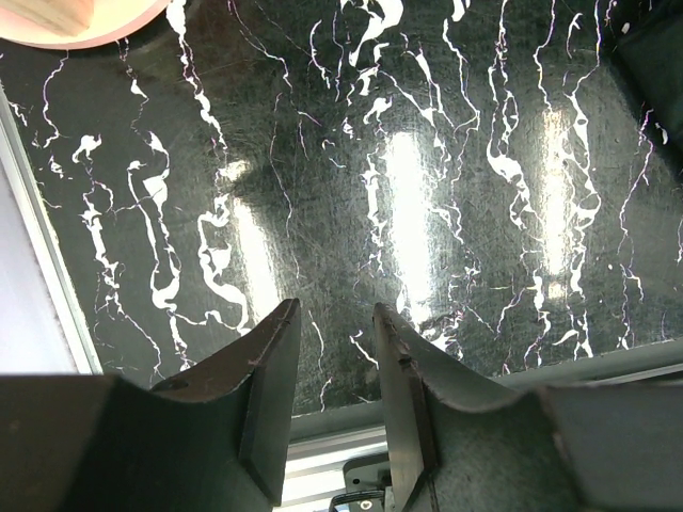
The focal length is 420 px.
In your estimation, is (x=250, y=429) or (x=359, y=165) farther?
(x=359, y=165)

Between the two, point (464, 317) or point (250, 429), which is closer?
point (250, 429)

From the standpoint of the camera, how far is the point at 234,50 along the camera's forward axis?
258 mm

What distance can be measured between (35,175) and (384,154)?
0.747 feet

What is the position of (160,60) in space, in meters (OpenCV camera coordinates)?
(-0.113, -0.123, 0.254)

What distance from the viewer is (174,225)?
0.283 meters

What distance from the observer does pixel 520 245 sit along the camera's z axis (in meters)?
0.321

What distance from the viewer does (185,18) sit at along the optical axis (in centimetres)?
25.0

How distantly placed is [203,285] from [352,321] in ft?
0.373

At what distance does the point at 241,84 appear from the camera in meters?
0.264

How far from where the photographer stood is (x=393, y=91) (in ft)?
0.910

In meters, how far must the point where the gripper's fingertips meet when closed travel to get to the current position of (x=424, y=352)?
0.056

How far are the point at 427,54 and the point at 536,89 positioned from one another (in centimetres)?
8.3

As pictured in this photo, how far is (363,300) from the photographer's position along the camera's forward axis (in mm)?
317

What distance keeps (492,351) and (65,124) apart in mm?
350

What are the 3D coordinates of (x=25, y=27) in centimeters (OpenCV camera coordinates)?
(-16.6, -12.2, 21.5)

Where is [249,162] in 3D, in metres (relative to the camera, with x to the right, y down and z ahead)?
(-0.063, -0.065, 0.278)

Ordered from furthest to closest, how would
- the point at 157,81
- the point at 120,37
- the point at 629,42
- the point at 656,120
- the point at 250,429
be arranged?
the point at 656,120 → the point at 629,42 → the point at 157,81 → the point at 120,37 → the point at 250,429

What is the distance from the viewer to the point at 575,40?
28.3 centimetres

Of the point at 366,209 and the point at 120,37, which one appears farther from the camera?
the point at 366,209

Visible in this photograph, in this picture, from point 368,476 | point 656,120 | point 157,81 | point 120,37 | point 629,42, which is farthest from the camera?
point 368,476

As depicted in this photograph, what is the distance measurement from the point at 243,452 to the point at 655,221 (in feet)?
1.245

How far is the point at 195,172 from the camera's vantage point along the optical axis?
0.275 meters

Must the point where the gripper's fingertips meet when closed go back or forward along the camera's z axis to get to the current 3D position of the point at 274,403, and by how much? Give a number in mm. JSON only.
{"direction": "back", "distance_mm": 49}

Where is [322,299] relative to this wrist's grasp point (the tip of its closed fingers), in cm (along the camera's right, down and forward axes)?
(-1.3, 1.0, 16.3)

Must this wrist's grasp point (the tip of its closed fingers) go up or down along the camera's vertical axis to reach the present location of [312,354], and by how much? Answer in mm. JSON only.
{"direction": "down", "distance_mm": 54}

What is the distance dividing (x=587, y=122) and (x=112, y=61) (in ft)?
1.062
